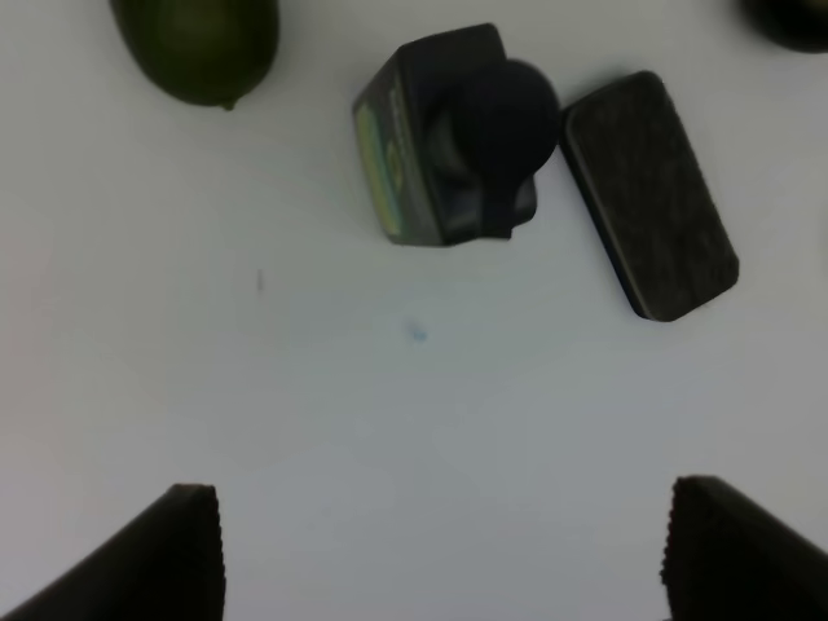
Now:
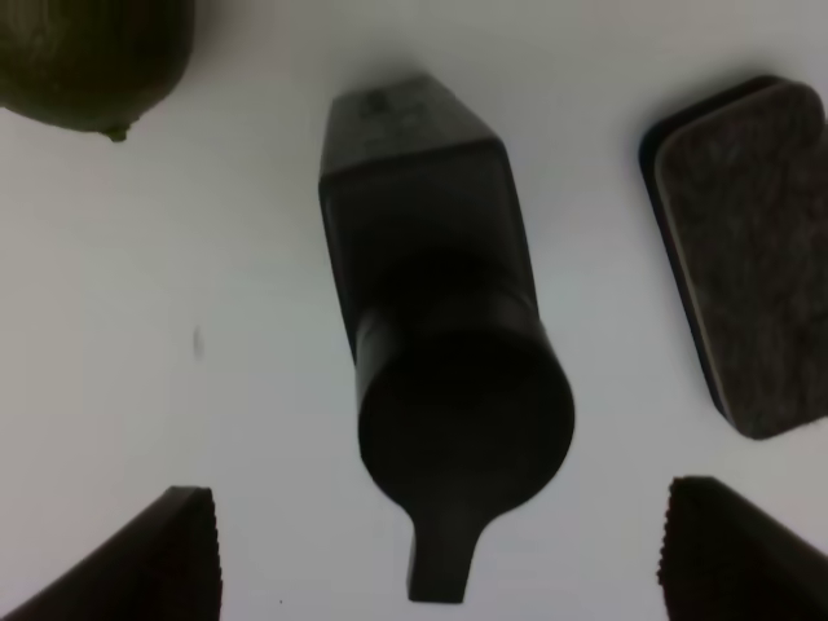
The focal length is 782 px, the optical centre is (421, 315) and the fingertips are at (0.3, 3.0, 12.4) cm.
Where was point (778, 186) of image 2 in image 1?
[644, 135]
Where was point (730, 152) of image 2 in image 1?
[611, 114]
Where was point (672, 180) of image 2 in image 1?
[578, 134]
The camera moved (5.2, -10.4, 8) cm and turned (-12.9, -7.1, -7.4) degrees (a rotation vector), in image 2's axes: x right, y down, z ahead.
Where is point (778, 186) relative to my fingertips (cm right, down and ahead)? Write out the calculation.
In image 1: (644, 135)
Lens distortion: small
Without the rotation = (644, 135) rotated by (12.9, 7.1, 7.4) degrees = (813, -36)
Shift in y = -36 - 186 = -222 px
Pixels from centre = -36 - 315 = -351 px
Depth = (focal length * move down - pixels from centre * move ahead) / shift = (782 * (-10.4) - (-351) * 8) / (-222) = (-8132.8 - (-2808)) / (-222) = -5324.8 / (-222) = 24.0 cm
Right of the camera: about 10.8 cm
Down from the camera: about -3.9 cm
Offset = (right, down, depth) - fingertips = (10.8, -3.9, 24.0) - (0.3, 3.0, 12.4) = (10.5, -6.9, 11.6) cm
Between the fingers? no
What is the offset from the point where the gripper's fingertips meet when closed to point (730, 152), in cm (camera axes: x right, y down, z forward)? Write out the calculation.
In image 1: (611, 114)
Lens distortion: small
Without the rotation = (611, 114) rotated by (12.9, 7.1, 7.4) degrees = (780, -65)
Shift in y = -65 - 152 = -217 px
Pixels from centre = -65 - 315 = -380 px
Depth = (focal length * move down - pixels from centre * move ahead) / shift = (782 * (-10.4) - (-380) * 8) / (-217) = (-8132.8 - (-3040)) / (-217) = -5092.8 / (-217) = 23.5 cm
Right of the camera = (x - centre x) * depth / focal length = (730 - 421) * 23.5 / 782 = 9.3 cm
Down from the camera = (y - centre y) * depth / focal length = (152 - 315) * 23.5 / 782 = -4.9 cm
Offset = (right, down, depth) - fingertips = (9.3, -4.9, 23.5) - (0.3, 3.0, 12.4) = (9.0, -7.9, 11.1) cm
Between the fingers? no
